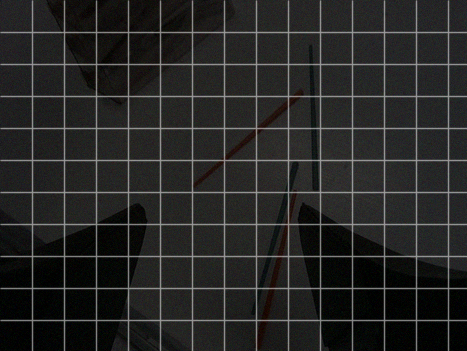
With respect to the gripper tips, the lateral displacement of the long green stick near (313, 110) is 10 cm to the right.
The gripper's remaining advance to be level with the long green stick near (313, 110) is 21 cm.
